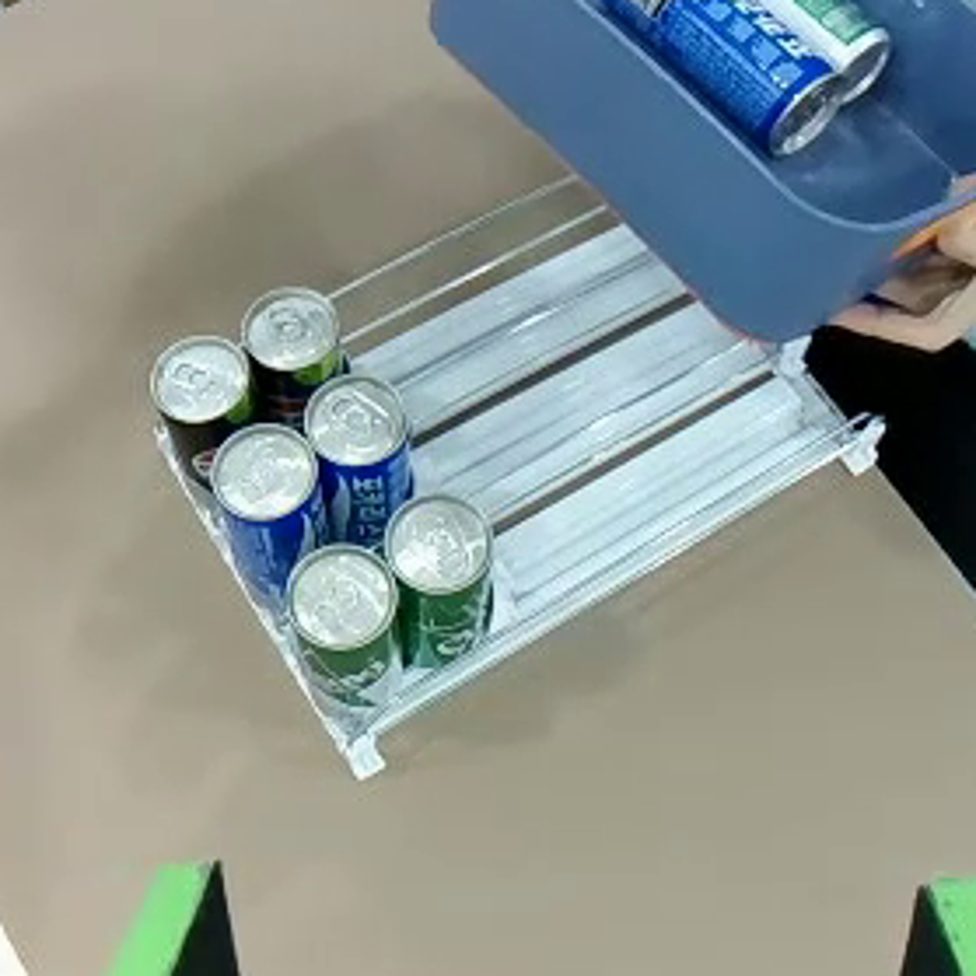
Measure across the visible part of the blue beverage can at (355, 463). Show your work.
Physical size ≈ 4.3 cm
Opposite edges: (322, 472), (407, 451)
Size in the image = sqrt((407 - 322)^2 + (472 - 451)^2) = 88 px
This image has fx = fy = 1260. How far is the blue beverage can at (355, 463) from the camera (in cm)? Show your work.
Distance = focal length * physical size / size in the image = 1260 * 4.3 / 88 = 61.6 cm
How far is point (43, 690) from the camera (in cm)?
69.0
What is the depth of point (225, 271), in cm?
80.6
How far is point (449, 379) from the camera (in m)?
0.78
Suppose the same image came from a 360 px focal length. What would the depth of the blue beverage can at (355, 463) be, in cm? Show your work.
Distance = focal length * physical size / size in the image = 360 * 4.3 / 88 = 17.6 cm
